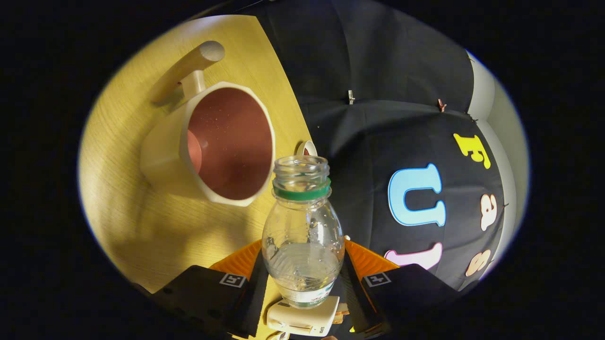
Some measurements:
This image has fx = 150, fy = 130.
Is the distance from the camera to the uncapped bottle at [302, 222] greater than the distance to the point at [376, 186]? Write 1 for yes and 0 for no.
0

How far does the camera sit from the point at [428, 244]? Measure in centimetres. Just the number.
42.0

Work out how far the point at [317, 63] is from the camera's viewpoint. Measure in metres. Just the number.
0.701

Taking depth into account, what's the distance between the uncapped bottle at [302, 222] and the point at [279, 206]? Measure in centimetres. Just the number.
2.0

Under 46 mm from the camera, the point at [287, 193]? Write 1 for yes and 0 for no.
0

